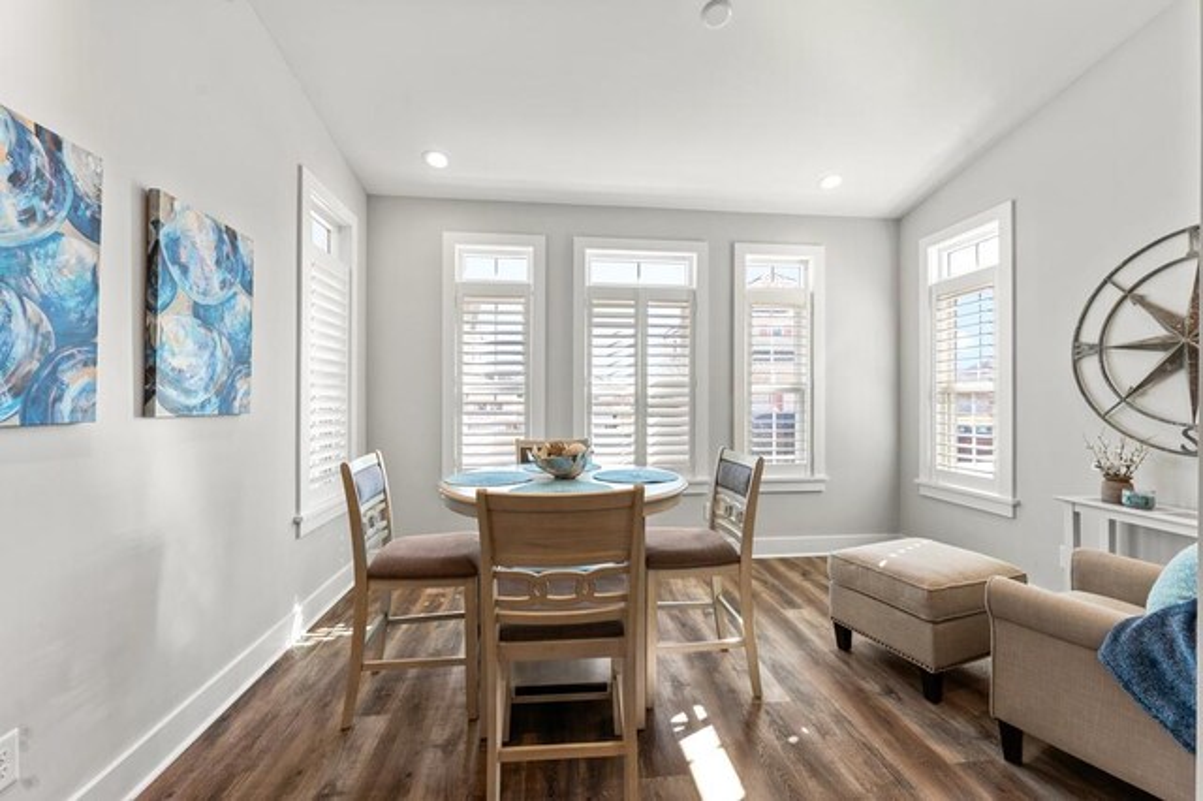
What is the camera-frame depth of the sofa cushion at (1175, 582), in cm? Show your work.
Edge pixels: (1197, 543), (1147, 613)
True size across the view: about 24.0 cm
Size in pixels = sqrt((1197 - 1147)^2 + (613 - 543)^2) = 86 px
Focal length: about 570 px
Depth = focal length * true size / size in pixels = 570 * 24.0 / 86 = 159.1 cm
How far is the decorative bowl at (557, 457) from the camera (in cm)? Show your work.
Edge pixels: (531, 457), (590, 456)
True size across the view: about 24.2 cm
Size in pixels = sqrt((590 - 531)^2 + (457 - 456)^2) = 59 px
Depth = focal length * true size / size in pixels = 570 * 24.2 / 59 = 233.8 cm
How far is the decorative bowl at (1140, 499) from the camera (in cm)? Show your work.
Edge pixels: (1121, 497), (1155, 502)
True size across the view: about 15.5 cm
Size in pixels = sqrt((1155 - 1121)^2 + (502 - 497)^2) = 34 px
Depth = focal length * true size / size in pixels = 570 * 15.5 / 34 = 259.9 cm
